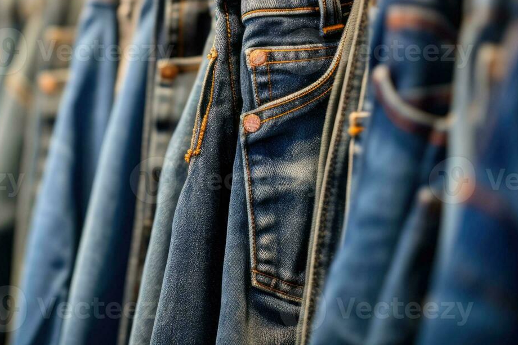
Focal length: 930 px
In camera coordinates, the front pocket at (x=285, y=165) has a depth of 796 millimetres.
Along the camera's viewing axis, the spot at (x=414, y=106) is 671 millimetres out.
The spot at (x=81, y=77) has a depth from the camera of 981 millimetres.
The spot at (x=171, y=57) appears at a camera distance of 914 millimetres.
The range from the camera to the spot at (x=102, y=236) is 924 millimetres.
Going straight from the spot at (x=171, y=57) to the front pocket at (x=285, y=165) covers 181 millimetres.
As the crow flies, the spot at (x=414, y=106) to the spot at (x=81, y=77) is 415 millimetres.
